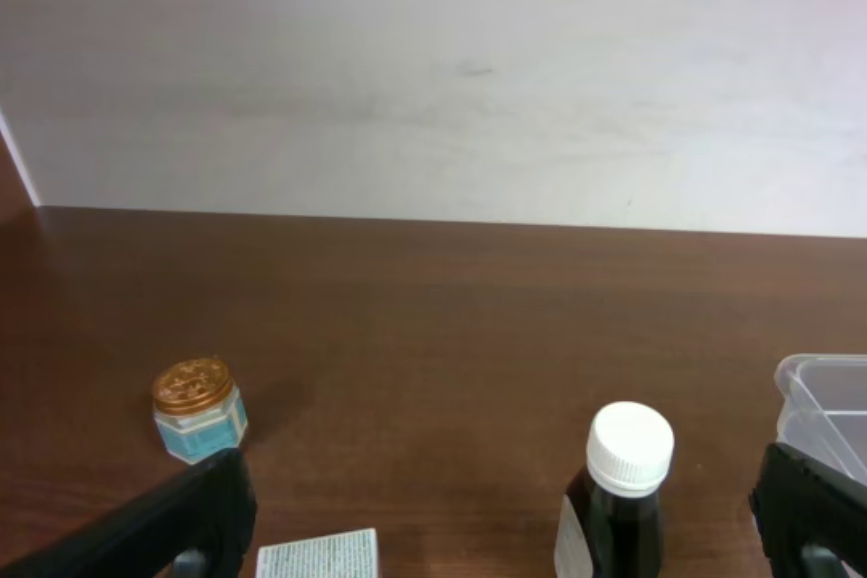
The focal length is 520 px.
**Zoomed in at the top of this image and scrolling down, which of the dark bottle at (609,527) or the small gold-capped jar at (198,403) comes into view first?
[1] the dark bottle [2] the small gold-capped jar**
2

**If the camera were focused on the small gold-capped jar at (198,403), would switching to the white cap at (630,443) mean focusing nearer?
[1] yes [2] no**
1

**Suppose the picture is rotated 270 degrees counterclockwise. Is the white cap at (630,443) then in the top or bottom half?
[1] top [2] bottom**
2

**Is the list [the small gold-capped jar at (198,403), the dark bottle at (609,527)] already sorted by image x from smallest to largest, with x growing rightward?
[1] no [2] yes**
2

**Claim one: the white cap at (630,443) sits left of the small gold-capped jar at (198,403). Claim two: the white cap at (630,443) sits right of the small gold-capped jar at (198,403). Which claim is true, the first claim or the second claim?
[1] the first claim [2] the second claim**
2

